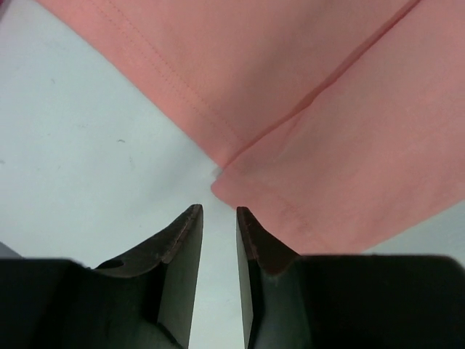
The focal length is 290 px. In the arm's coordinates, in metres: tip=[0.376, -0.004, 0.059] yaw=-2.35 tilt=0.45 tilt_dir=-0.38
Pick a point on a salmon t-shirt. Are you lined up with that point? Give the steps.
Salmon t-shirt: pixel (327, 110)
Going straight down, the gripper lands at: (232, 178)
Error right in the image ≈ 0.051 m
Error up in the image ≈ 0.048 m
Image right, in the arm's axes = (cos(yaw), sin(yaw)) = (cos(-2.35), sin(-2.35)) = (-0.703, -0.711)
Image up, in the arm's axes = (-sin(yaw), cos(yaw)) = (0.711, -0.703)
Move = error right · image right + error up · image up = 0.051 · (-0.703, -0.711) + 0.048 · (0.711, -0.703) = (-0.002, -0.070) m
New position = tip + move = (0.376, -0.004) + (-0.002, -0.070) = (0.374, -0.074) m
Distance to move = √((-0.002)² + (-0.070)²) = 0.070 m
Lined up (within 0.02 m)? 0.070 ≥ 0.02, so no
